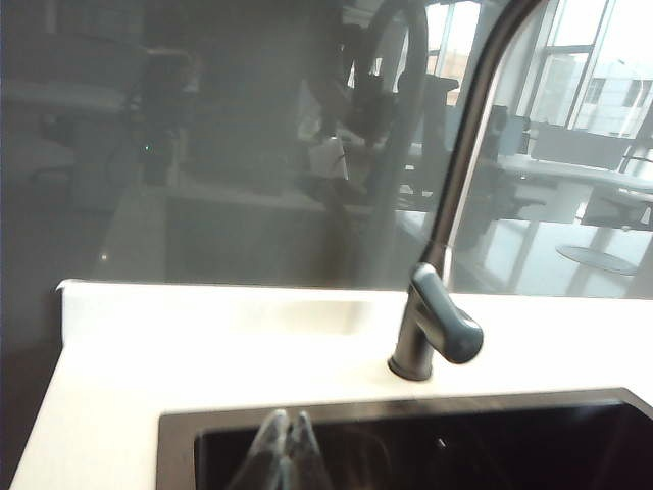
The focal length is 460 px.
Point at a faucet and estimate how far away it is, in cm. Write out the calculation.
Location: (434, 324)
Endpoints: (403, 317), (483, 339)
Apparent size = sqrt((483 - 403)^2 + (339 - 317)^2) = 83 px
Physical size: about 8.2 cm
Depth = focal length * physical size / apparent size = 460 * 8.2 / 83 = 45.4 cm
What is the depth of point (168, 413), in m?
0.365
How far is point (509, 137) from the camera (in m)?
0.530
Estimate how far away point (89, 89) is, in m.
0.387
